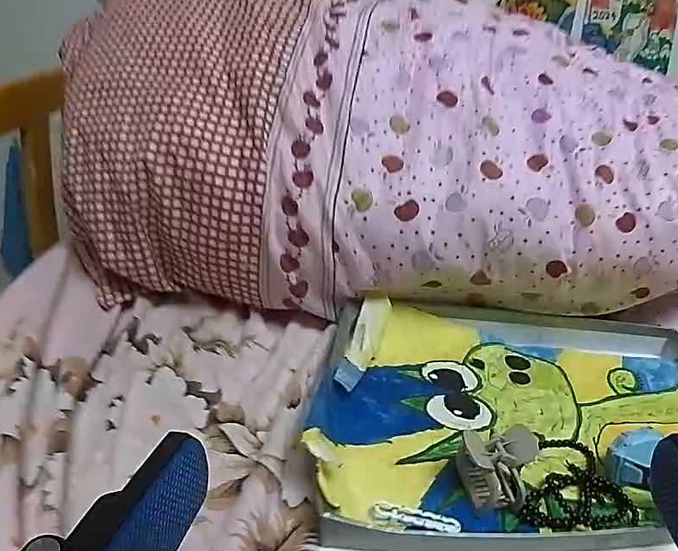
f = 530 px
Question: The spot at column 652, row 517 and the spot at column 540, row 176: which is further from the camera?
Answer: The spot at column 540, row 176.

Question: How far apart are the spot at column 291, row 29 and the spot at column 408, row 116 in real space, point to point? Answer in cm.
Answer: 14.8 centimetres.

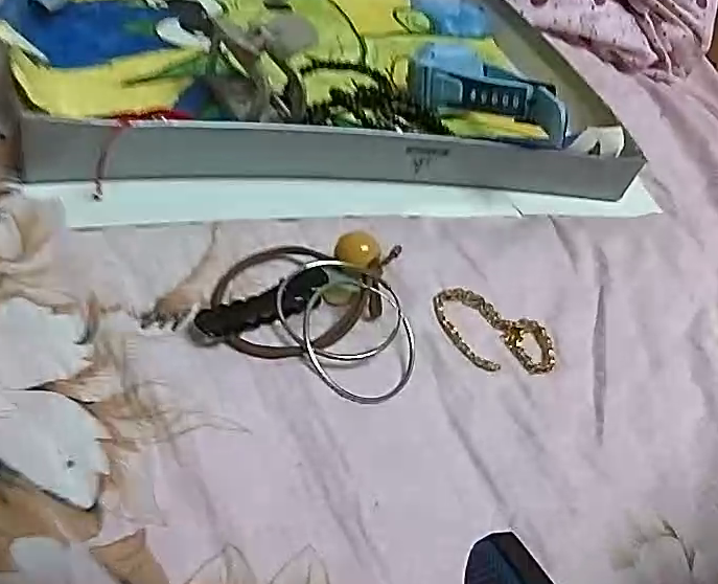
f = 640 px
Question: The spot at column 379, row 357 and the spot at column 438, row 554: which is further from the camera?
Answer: The spot at column 379, row 357.

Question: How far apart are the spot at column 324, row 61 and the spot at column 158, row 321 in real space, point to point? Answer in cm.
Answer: 22.7 centimetres.

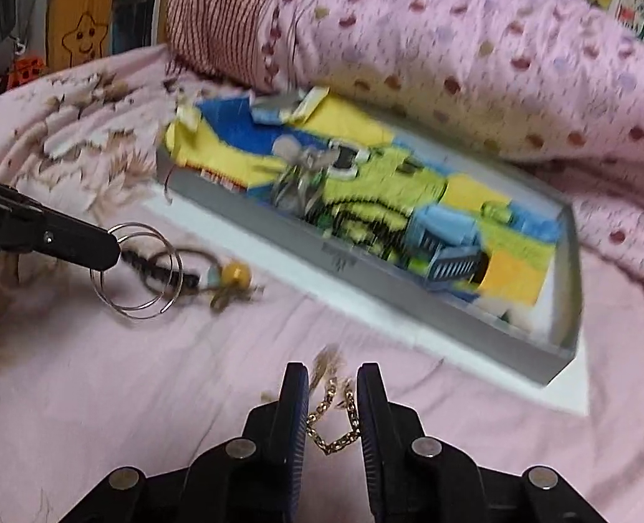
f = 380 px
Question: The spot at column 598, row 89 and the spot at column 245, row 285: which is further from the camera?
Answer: The spot at column 598, row 89.

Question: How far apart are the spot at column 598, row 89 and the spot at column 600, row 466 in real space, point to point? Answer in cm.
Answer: 31.8 centimetres.

